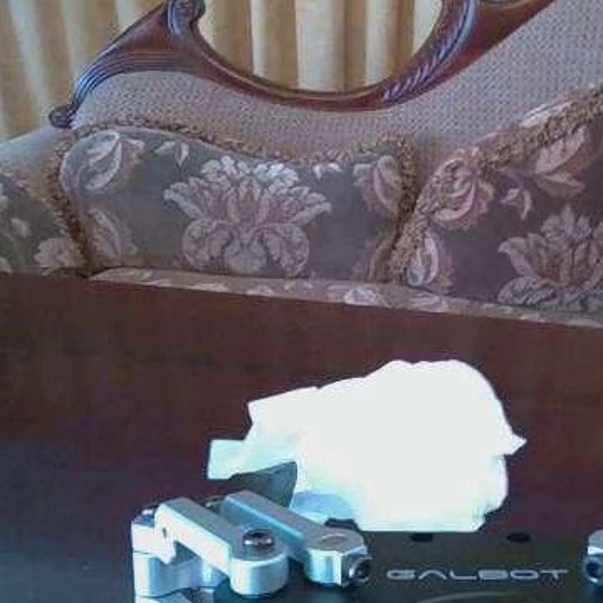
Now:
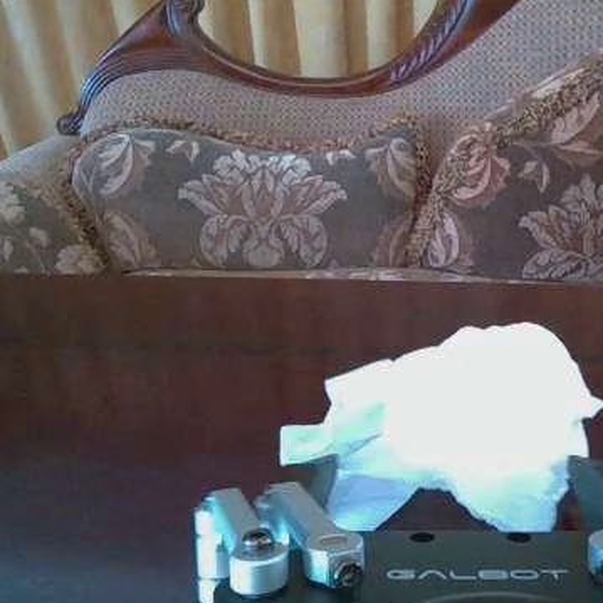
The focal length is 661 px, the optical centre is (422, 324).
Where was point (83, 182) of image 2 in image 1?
[69, 176]
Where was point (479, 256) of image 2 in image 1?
[457, 277]
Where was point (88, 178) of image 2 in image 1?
[75, 173]
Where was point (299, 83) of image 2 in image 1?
[293, 94]
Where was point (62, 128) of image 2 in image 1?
[55, 120]
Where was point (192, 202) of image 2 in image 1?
[177, 203]
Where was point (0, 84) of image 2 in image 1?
out of view
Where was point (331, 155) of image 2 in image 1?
[319, 167]
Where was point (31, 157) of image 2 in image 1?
[20, 147]
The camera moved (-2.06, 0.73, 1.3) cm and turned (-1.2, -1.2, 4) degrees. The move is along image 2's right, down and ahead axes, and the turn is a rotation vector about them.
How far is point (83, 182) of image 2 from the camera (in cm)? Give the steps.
Match in image 1: (69, 176)
Lens distortion: small
With the camera's turn undone = (69, 176) rotated by (1.2, 1.2, -4) degrees = (75, 188)
Parallax in x = 75 − 83 = -8 px, too small to triangulate
Depth by eye ≈ 126.9 cm
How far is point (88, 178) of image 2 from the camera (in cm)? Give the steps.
Match in image 1: (75, 173)
Lens distortion: small
With the camera's turn undone = (75, 173) rotated by (1.2, 1.2, -4) degrees = (81, 184)
Parallax in x = 81 − 88 = -7 px, too small to triangulate
Depth by eye ≈ 126.3 cm
